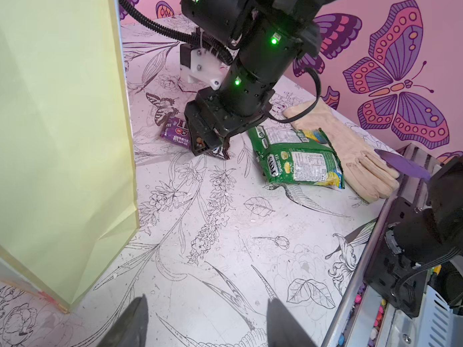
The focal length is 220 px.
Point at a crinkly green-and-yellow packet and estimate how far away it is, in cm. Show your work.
Position in the image: (295, 160)
Edges: (256, 152), (338, 159)
Apparent size = √((338 − 256)² + (159 − 152)²) = 82 px
Real size ≈ 14.4 cm
Distance from the camera = focal length × real size ÷ apparent size = 220 × 14.4 ÷ 82 = 38.6 cm
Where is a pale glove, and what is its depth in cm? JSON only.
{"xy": [370, 177], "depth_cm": 43.0}
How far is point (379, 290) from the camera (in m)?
0.311
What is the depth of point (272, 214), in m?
0.352
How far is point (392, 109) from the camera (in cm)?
53.3
